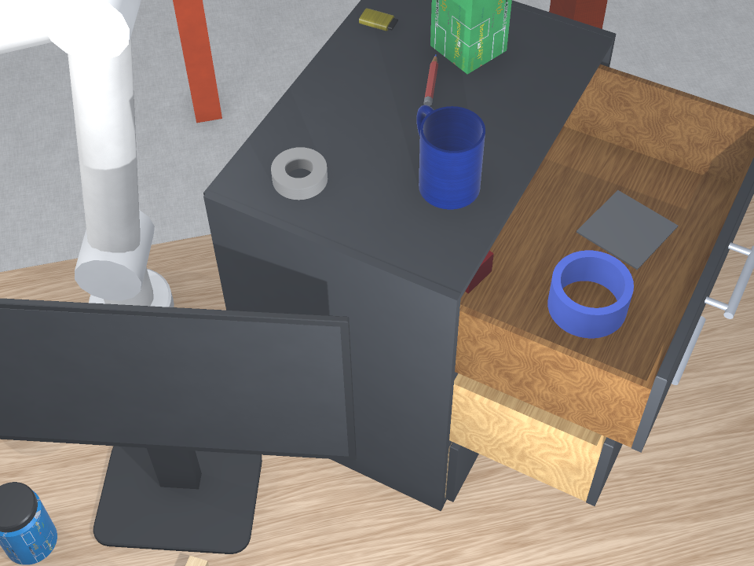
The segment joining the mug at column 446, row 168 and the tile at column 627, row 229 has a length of 35 centimeters.
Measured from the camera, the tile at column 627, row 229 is 145 centimeters away.
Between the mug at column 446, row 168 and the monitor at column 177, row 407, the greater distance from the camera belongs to the monitor.
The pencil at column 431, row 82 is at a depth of 138 centimeters.
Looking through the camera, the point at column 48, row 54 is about 347 centimeters away.
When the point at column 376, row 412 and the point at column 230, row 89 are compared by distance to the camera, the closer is the point at column 376, row 412.
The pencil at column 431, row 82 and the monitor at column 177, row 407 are 51 centimeters apart.
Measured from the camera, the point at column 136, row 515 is 159 centimeters away.
